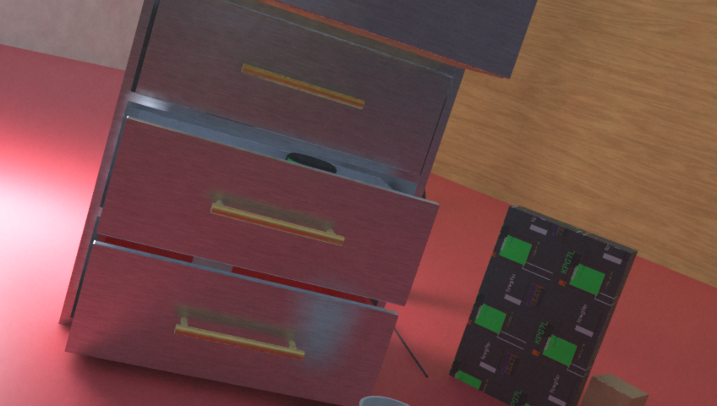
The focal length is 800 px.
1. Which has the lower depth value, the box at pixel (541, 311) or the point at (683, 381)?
the box at pixel (541, 311)
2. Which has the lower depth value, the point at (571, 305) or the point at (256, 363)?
the point at (256, 363)
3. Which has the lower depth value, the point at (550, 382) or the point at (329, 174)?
the point at (329, 174)
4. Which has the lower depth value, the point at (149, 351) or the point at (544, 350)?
the point at (149, 351)
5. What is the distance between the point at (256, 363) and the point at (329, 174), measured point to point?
24.7 centimeters
